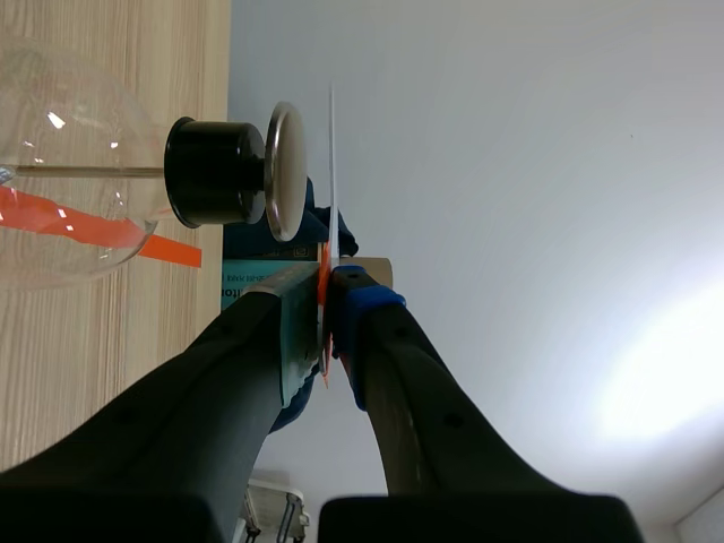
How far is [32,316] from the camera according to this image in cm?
23.3

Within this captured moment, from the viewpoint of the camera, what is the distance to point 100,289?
0.955ft

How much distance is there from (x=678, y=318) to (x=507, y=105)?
0.859m

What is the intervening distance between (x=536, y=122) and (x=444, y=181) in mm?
234

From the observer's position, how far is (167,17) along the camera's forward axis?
38.3 centimetres

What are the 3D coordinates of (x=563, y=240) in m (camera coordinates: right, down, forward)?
(0.499, -0.073, 1.126)

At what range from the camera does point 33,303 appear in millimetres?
234

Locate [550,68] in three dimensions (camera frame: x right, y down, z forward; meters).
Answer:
(0.363, -0.401, 0.875)

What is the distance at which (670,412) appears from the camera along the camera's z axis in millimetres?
1571

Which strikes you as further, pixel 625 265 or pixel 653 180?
pixel 625 265

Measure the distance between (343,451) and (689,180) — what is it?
1525mm

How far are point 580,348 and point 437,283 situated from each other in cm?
54.0

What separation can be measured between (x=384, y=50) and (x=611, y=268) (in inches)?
32.05

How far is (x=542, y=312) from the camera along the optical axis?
4.234ft

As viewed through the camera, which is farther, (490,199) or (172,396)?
(490,199)

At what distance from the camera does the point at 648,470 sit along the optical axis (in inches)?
72.61

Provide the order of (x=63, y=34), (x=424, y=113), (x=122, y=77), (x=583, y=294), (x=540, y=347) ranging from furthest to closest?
(x=540, y=347) > (x=583, y=294) > (x=424, y=113) > (x=122, y=77) > (x=63, y=34)

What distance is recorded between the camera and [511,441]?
175.3cm

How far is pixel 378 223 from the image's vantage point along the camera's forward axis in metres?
1.119

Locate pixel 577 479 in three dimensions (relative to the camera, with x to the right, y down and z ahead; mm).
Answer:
(919, 926, 1923)

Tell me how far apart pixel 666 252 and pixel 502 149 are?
546 mm

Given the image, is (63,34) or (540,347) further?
(540,347)

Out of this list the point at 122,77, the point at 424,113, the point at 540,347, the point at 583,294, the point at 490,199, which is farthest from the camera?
the point at 540,347
